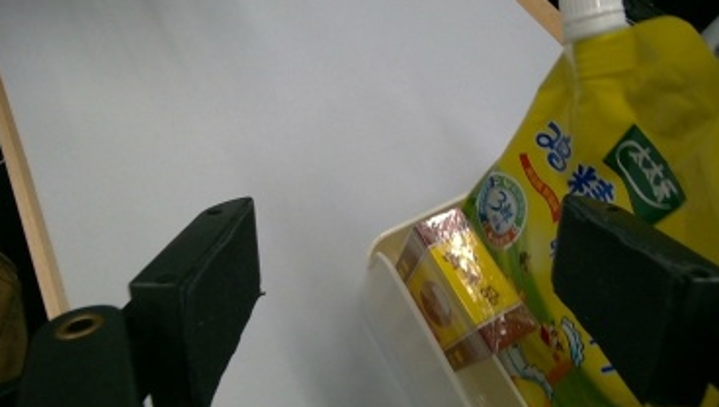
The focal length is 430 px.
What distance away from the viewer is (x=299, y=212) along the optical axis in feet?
1.04

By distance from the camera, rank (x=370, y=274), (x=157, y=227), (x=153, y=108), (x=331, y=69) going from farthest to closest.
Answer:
(x=331, y=69) → (x=153, y=108) → (x=157, y=227) → (x=370, y=274)

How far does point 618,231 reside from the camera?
79 mm

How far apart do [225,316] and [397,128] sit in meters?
0.31

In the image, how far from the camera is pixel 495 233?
0.23 meters

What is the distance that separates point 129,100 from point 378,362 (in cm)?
27.6

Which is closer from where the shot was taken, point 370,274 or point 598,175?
point 598,175

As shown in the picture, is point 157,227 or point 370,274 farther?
point 157,227

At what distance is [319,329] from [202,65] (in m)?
0.25

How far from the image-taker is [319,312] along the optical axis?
0.928 feet

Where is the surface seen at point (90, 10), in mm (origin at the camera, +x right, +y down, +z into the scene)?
(-240, -172, 376)

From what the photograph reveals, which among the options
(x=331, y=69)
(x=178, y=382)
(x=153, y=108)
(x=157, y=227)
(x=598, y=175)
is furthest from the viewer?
(x=331, y=69)

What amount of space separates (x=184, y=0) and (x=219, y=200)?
8.71 inches

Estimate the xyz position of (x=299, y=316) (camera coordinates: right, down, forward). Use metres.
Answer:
(-0.039, 0.073, 0.280)

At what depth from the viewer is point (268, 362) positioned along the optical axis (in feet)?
0.86

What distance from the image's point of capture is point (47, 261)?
272 mm

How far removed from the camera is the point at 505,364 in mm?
224

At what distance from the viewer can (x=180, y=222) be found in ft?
0.97

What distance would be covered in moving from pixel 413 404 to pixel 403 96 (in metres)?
0.26

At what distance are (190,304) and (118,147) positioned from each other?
0.30 m

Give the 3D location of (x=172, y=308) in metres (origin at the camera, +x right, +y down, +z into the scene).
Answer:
(-0.029, 0.016, 0.066)

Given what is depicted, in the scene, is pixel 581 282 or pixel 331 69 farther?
pixel 331 69

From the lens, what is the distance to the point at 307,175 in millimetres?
332
